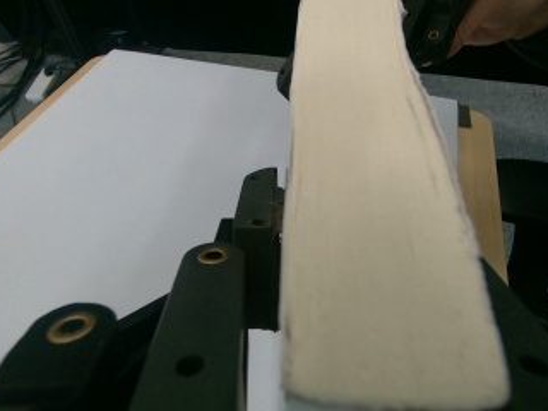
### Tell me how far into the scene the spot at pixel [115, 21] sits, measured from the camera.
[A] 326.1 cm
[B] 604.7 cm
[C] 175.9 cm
C

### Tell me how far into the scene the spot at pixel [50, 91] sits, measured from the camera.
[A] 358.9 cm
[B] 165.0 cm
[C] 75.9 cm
B

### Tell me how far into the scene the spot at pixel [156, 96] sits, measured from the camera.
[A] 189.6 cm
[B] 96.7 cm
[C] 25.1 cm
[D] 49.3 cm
D

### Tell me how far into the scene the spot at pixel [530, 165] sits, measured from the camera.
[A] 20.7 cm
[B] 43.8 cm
B

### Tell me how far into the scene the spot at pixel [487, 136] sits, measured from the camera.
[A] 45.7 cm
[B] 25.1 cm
A

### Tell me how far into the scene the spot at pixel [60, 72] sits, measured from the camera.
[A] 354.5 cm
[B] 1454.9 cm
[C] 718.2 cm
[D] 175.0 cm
D

